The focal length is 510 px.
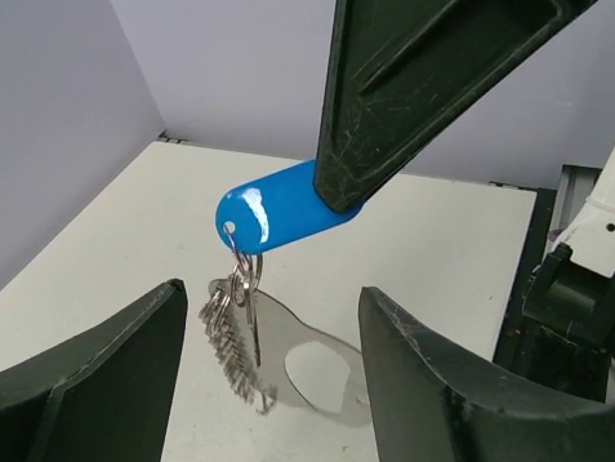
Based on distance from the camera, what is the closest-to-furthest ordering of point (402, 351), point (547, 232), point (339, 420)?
point (402, 351)
point (339, 420)
point (547, 232)

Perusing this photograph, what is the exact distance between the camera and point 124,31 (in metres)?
0.90

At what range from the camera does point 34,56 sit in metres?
0.76

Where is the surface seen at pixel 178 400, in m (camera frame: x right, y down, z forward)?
(-0.147, 0.193, 0.567)

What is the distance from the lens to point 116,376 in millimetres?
92

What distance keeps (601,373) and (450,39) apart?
461 millimetres

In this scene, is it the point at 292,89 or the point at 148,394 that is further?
the point at 292,89

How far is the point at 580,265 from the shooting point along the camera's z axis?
41.6 centimetres

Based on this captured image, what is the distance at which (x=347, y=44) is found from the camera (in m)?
0.14

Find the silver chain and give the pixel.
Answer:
(223, 336)

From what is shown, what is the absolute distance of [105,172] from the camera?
3.005 feet

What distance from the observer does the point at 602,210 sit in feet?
1.32

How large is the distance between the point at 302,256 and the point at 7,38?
533 mm

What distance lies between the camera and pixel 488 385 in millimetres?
77

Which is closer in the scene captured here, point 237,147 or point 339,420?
point 339,420

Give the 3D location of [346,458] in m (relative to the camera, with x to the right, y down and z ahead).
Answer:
(0.037, 0.221, 0.490)

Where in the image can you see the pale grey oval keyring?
(321, 367)

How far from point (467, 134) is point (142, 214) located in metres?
0.52

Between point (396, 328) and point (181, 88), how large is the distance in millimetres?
913
